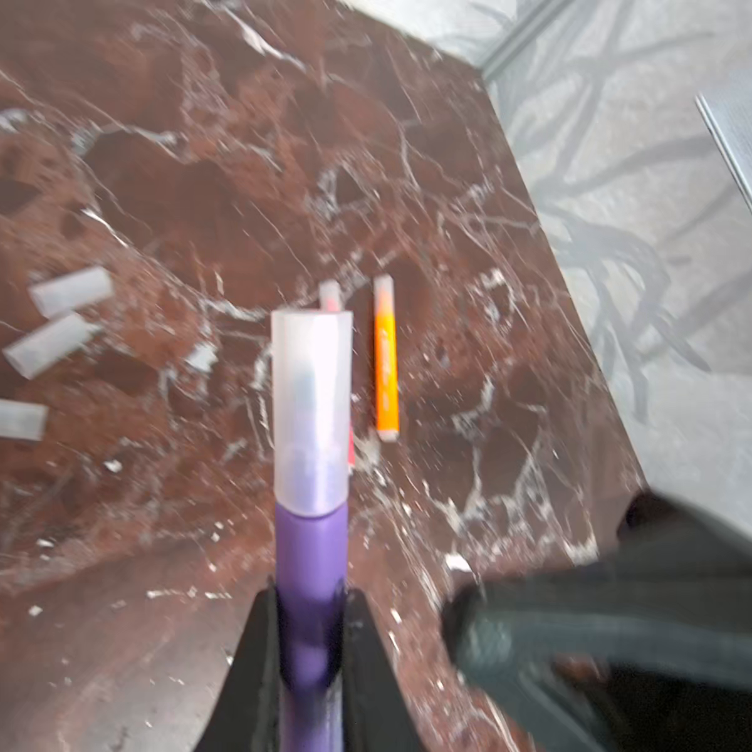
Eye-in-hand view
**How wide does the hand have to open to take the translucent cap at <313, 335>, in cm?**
1.4 centimetres

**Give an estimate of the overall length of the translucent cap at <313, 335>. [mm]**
37 millimetres

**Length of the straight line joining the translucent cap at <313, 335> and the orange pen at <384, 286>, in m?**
0.300 metres

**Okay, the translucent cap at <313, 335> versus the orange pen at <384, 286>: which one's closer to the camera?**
the translucent cap

